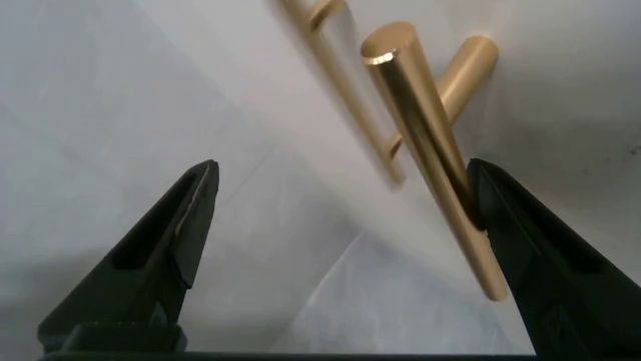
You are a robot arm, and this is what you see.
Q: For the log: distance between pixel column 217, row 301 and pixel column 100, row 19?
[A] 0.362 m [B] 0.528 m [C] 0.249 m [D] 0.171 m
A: B
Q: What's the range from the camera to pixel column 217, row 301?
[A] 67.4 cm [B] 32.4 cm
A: A
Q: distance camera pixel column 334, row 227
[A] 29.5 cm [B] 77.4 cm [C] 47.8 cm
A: B
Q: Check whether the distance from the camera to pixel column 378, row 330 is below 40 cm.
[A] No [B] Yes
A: A
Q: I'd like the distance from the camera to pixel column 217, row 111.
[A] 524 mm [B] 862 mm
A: A
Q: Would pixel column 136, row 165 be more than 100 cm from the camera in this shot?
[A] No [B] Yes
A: A
